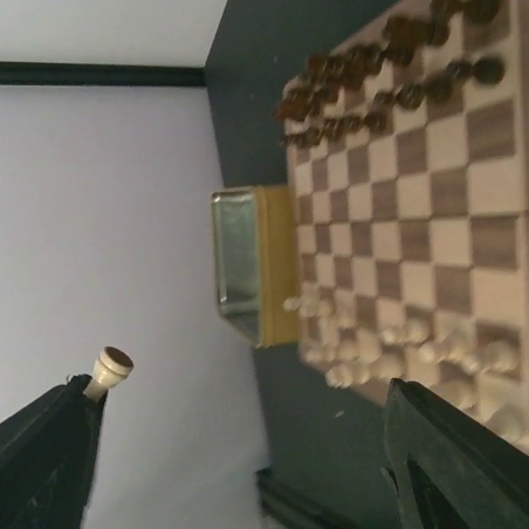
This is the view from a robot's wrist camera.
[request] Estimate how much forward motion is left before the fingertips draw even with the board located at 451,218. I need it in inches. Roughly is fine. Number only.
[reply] 7
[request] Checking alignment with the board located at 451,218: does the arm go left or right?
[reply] right
